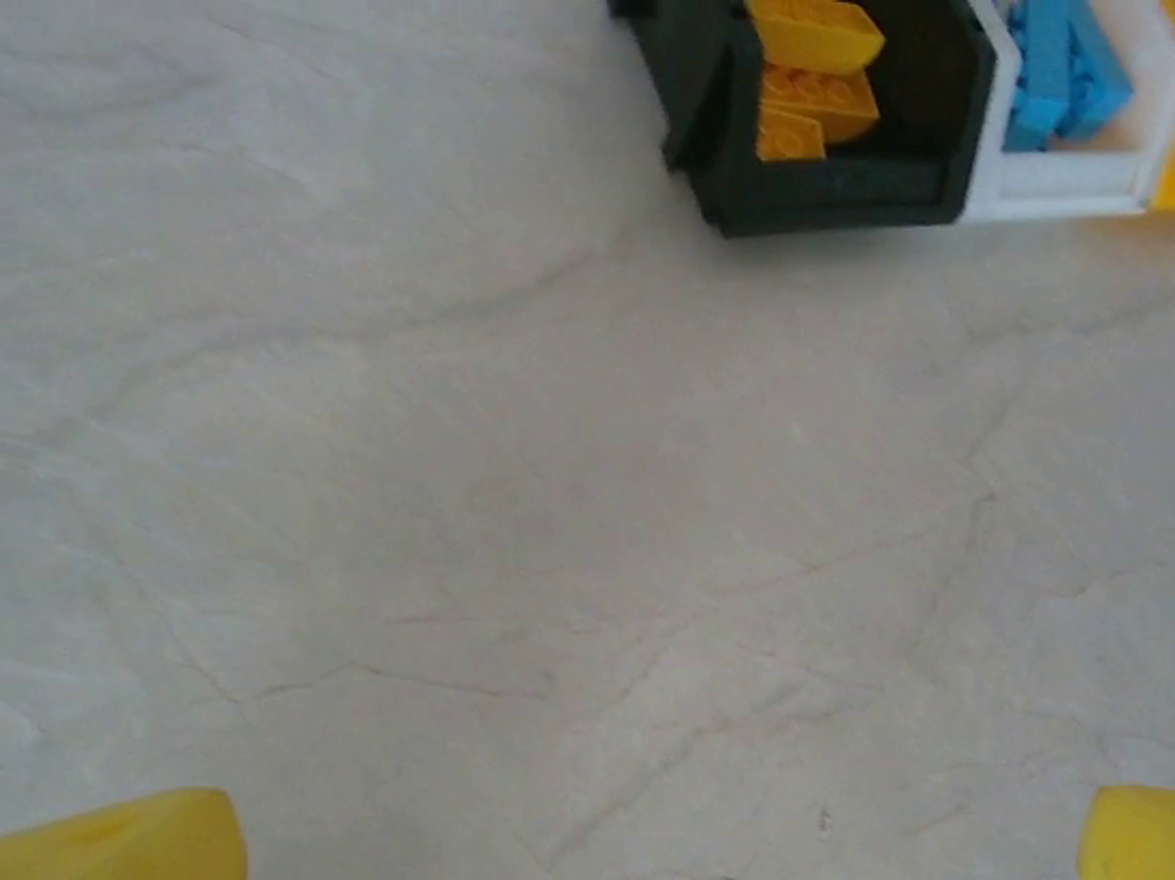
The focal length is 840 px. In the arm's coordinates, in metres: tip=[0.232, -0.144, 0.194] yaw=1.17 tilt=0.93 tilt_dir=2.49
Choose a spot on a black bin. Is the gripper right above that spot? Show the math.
Black bin: at (906, 171)
Spot straight below the gripper: (466, 874)
Error right in the picture ≈ 0.151 m
Error up in the picture ≈ 0.270 m
Picture right, in the arm's axes = (cos(yaw), sin(yaw)) = (cos(1.17), sin(1.17)) = (0.390, 0.921)
Picture up, in the arm's axes = (-sin(yaw), cos(yaw)) = (-0.921, 0.390)
Move = error right × picture right + error up × picture up = 0.151 × (0.390, 0.921) + 0.270 × (-0.921, 0.390) = (-0.190, 0.244) m
Goal = tip + move = (0.232, -0.144) + (-0.190, 0.244) = (0.042, 0.100) m
Distance to move = √((-0.190)² + 0.244²) = 0.309 m
Lined up (within 0.02 m)? 0.309 ≥ 0.02, so no
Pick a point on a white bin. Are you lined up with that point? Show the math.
White bin: at (1105, 176)
Spot straight below the gripper: (466, 874)
Error right in the picture ≈ 0.264 m
Error up in the picture ≈ 0.303 m
Picture right, in the arm's axes = (cos(yaw), sin(yaw)) = (cos(1.17), sin(1.17)) = (0.390, 0.921)
Picture up, in the arm's axes = (-sin(yaw), cos(yaw)) = (-0.921, 0.390)
Move = error right × picture right + error up × picture up = 0.264 × (0.390, 0.921) + 0.303 × (-0.921, 0.390) = (-0.176, 0.361) m
Goal = tip + move = (0.232, -0.144) + (-0.176, 0.361) = (0.056, 0.217) m
Distance to move = √((-0.176)² + 0.361²) = 0.402 m
Lined up (within 0.02 m)? 0.402 ≥ 0.02, so no
